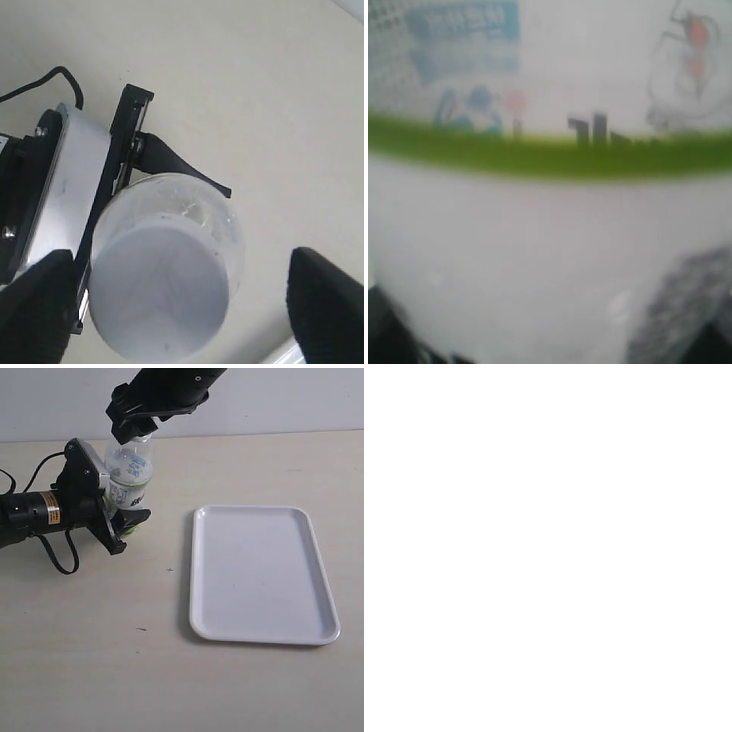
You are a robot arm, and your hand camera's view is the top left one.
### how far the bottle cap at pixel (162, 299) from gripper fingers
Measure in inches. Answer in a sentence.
The Euclidean distance from the gripper fingertips to the bottle cap at pixel (162, 299) is 0.6 inches.

